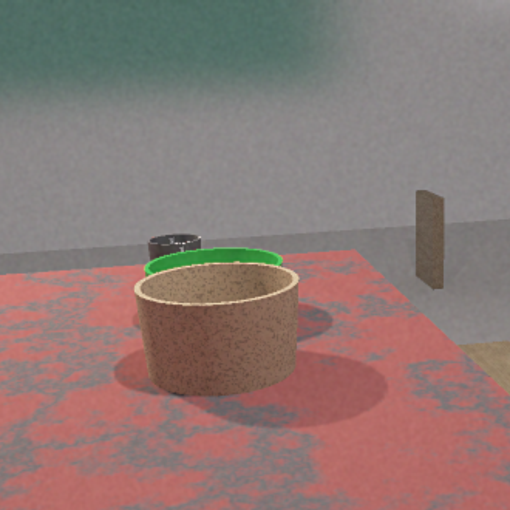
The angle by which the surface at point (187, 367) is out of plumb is 4°.
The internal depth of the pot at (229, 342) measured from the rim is 6.7 cm.
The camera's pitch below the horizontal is 13°.
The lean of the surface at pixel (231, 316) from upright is 4°.
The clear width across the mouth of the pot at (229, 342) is 11.6 cm.
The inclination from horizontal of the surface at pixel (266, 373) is 86°.
